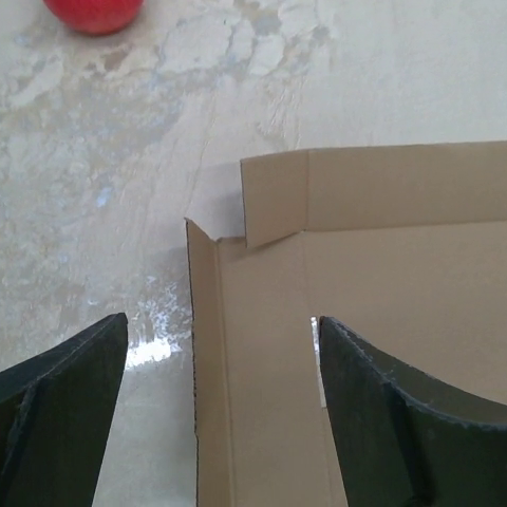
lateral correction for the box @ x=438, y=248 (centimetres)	right 15.1
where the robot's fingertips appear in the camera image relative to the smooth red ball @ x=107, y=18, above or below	below
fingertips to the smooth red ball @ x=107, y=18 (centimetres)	26.5
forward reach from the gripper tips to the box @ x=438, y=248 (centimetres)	12.2
